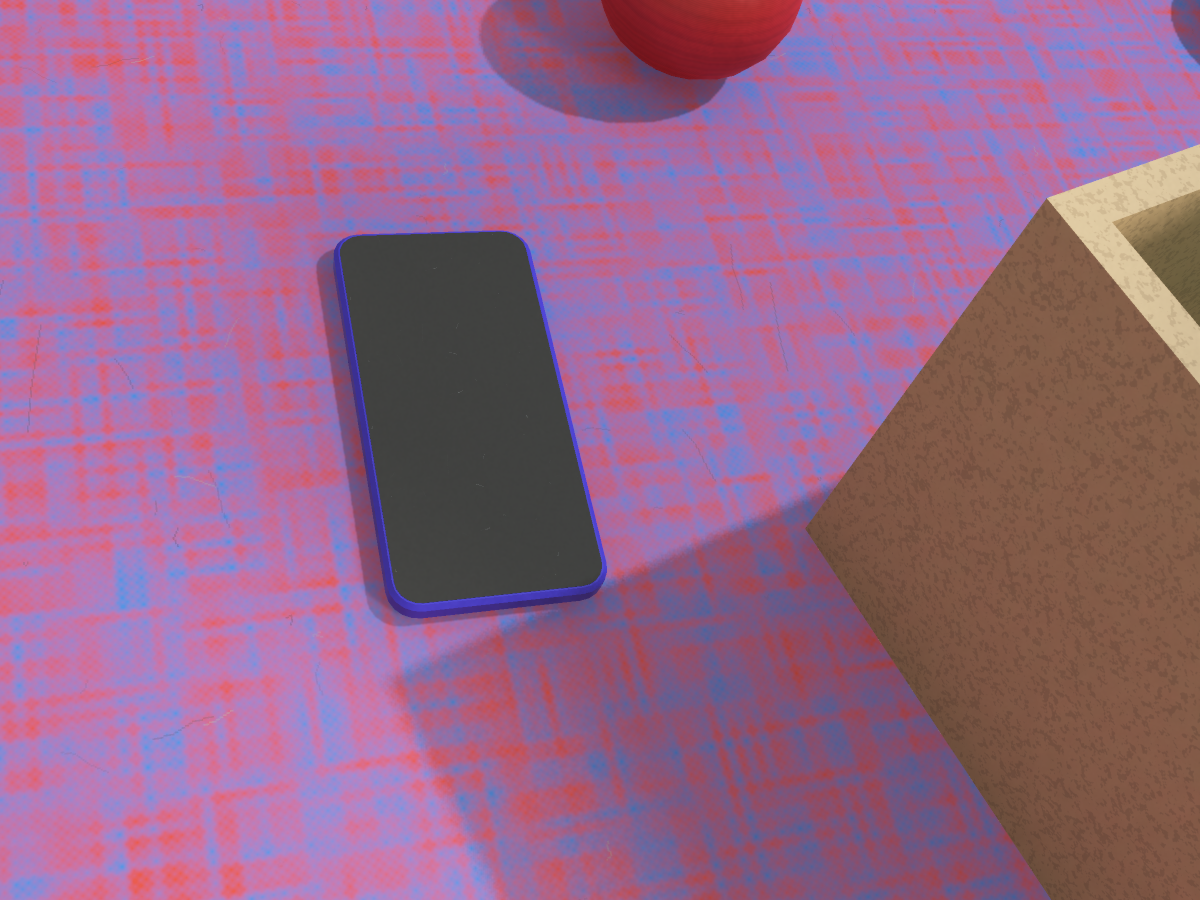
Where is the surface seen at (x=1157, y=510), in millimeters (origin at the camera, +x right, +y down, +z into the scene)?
(135, 15, 345)

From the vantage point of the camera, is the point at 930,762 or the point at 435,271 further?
the point at 435,271

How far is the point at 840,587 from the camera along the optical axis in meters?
0.475

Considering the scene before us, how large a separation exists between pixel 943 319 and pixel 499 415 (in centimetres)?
18.6

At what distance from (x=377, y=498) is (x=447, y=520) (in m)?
0.023

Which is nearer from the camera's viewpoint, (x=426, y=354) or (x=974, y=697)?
(x=974, y=697)

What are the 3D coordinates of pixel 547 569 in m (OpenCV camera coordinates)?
(-0.016, 0.037, 0.444)

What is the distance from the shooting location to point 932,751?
0.451m

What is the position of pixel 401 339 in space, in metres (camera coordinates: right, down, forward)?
(-0.066, -0.037, 0.477)

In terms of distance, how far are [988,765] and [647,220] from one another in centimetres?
23.3

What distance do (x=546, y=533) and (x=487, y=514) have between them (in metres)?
0.020

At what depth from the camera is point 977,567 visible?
412mm

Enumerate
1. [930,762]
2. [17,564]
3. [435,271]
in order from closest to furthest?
[17,564] → [930,762] → [435,271]

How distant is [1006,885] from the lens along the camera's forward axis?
43.3 centimetres

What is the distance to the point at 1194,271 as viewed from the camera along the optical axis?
1.373 feet

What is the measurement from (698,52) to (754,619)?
0.222 meters

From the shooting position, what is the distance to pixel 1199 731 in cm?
35.8

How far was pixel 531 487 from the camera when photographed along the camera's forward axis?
1.504 ft

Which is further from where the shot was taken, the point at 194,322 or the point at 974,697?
the point at 194,322

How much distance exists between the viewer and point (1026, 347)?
0.365 meters

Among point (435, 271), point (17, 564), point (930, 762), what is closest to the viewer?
point (17, 564)

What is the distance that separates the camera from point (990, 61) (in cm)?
63.5

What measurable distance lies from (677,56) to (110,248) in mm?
222
